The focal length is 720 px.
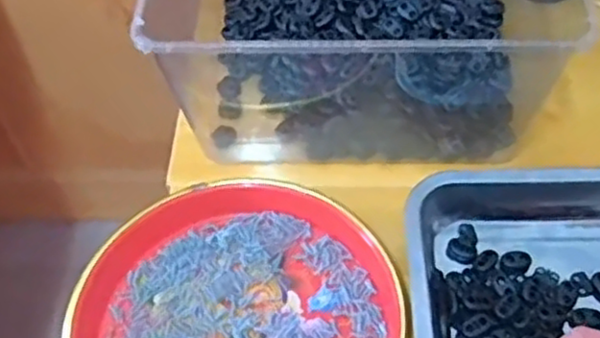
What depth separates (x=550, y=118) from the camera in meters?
0.620

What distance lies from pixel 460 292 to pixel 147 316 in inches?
8.69

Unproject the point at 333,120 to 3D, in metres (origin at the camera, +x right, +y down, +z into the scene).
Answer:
(0.028, -0.039, 0.585)

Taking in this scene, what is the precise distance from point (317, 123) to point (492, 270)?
184 mm

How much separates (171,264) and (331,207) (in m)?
0.124

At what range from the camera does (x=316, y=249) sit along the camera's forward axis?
527mm

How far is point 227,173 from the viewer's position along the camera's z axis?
1.931ft

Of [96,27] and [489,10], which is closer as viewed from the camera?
[489,10]

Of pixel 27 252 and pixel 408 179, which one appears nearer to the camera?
pixel 408 179

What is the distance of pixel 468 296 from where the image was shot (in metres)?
0.497

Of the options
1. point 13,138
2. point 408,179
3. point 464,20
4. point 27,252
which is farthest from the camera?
point 27,252

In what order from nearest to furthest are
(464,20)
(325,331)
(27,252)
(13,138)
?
(325,331), (464,20), (13,138), (27,252)

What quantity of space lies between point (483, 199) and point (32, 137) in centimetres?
70.9

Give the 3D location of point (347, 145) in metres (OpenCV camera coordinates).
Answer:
(0.038, -0.019, 0.581)

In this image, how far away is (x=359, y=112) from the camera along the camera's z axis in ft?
1.919

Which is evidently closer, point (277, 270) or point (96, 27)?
point (277, 270)

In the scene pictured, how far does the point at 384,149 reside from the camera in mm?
578

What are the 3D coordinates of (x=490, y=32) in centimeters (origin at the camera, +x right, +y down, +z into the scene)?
(16.6, -11.9, 63.0)

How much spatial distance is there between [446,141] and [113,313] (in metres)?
0.284

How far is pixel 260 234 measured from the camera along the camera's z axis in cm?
53.0

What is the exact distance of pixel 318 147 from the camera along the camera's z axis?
58.5 centimetres

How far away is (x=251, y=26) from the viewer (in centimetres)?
66.3

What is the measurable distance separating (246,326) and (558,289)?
0.226 metres
